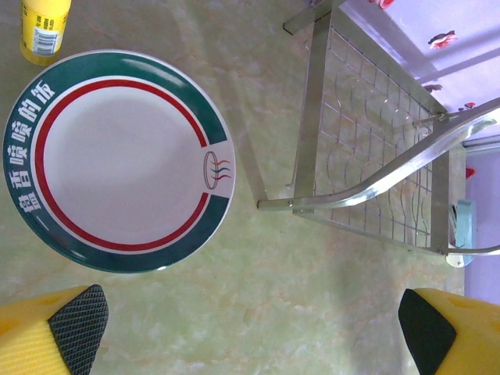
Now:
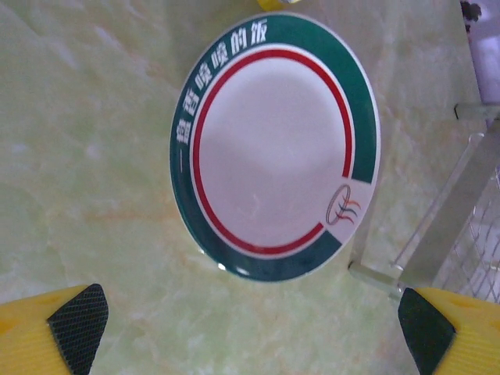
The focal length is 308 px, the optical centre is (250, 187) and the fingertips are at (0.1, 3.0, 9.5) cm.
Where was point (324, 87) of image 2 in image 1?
[139, 91]
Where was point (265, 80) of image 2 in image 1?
[82, 118]
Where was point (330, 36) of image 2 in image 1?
[101, 55]
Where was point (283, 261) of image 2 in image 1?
[190, 235]
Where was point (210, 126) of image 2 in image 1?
[56, 182]
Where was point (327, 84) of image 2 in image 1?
[140, 88]
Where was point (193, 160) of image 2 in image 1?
[56, 216]
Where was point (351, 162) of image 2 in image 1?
[202, 132]
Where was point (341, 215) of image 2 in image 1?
[218, 176]
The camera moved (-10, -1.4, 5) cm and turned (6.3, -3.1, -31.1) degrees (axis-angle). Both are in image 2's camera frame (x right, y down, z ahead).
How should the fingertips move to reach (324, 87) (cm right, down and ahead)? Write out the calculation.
Match in image 1: (139, 91)
Lens distortion: small
Corrected for the turn = (139, 91) rotated by (-6.3, 3.1, 31.1) degrees = (214, 90)
Disparity in x = 214 − 324 = -110 px
Pixels from centre = 214 − 250 = -36 px
Depth = (focal length × move right − pixels from centre × move ahead) / disparity = (308 × (-10) − (-36) × 5) / (-110) = (-3080 − (-180)) / (-110) = -2900 / (-110) = 26.4 cm
Right of the camera = (x − centre x) × depth / focal length = (324 − 250) × 26.4 / 308 = 6.3 cm
Down from the camera = (y − centre y) × depth / focal length = (87 − 187) × 26.4 / 308 = -8.6 cm
Offset = (right, down, depth) − fingertips = (6.3, -8.6, 26.4) − (0.1, 3.0, 9.5) = (6.2, -11.6, 16.9) cm
Would closing now pinch that exact spot? no
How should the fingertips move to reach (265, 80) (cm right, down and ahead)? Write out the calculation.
Match in image 1: (82, 118)
Lens distortion: small
Corrected for the turn = (82, 118) rotated by (-6.3, 3.1, 31.1) degrees = (154, 85)
Disparity in x = 154 − 265 = -111 px
Pixels from centre = 154 − 250 = -96 px
Depth = (focal length × move right − pixels from centre × move ahead) / disparity = (308 × (-10) − (-96) × 5) / (-111) = (-3080 − (-480)) / (-111) = -2600 / (-111) = 23.4 cm
Right of the camera = (x − centre x) × depth / focal length = (265 − 250) × 23.4 / 308 = 1.1 cm
Down from the camera = (y − centre y) × depth / focal length = (80 − 187) × 23.4 / 308 = -8.1 cm
Offset = (right, down, depth) − fingertips = (1.1, -8.1, 23.4) − (0.1, 3.0, 9.5) = (1.0, -11.1, 13.9) cm
Would closing now pinch that exact spot? no
